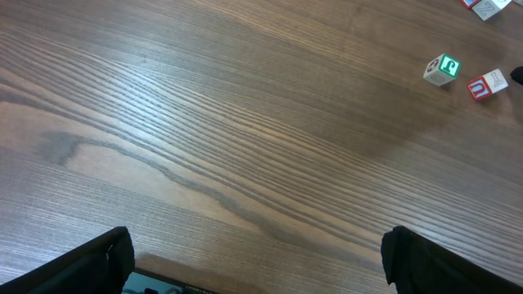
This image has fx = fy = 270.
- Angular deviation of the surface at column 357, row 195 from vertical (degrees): 90
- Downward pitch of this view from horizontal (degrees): 79
